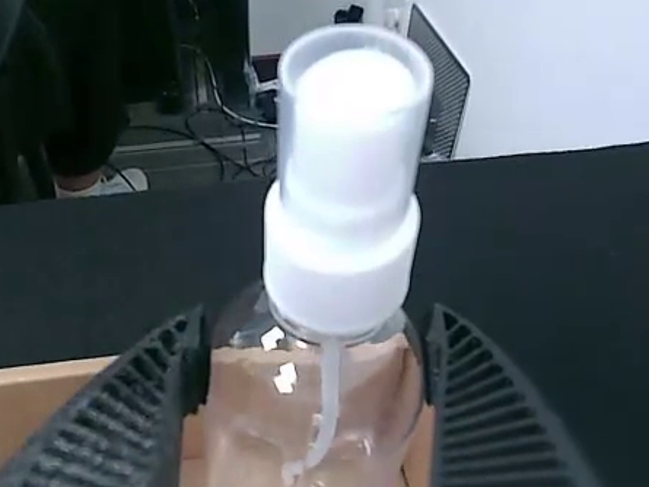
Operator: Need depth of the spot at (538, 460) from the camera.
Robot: 9.2 centimetres
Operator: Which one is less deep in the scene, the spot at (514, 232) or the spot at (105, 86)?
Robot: the spot at (514, 232)
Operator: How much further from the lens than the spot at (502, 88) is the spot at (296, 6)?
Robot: 58.4 centimetres
